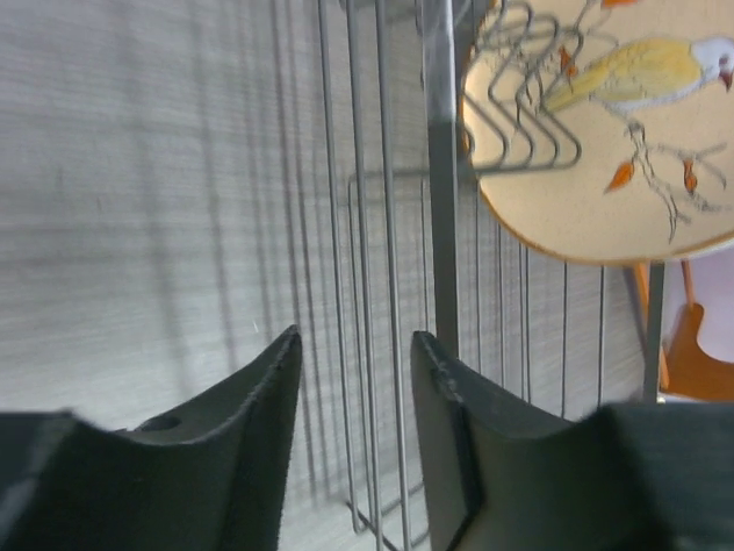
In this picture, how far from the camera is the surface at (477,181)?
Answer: 0.322 meters
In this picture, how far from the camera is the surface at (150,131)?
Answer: 0.192 meters
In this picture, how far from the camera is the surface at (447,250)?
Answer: 0.150 meters
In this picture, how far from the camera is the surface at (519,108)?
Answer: 0.296 meters
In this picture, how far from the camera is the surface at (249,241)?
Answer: 0.227 meters
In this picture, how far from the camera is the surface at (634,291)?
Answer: 0.634 meters
